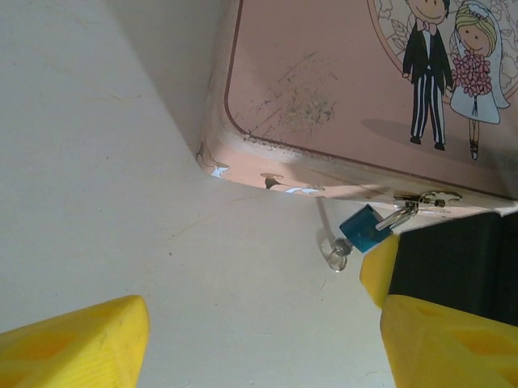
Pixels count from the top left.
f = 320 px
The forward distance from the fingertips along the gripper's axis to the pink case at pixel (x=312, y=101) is 7.1 centimeters.
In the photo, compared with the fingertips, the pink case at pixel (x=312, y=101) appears higher.
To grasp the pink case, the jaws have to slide right.
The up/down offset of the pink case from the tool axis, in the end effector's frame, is 4.8 centimeters up.
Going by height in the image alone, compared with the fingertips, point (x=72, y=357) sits lower.
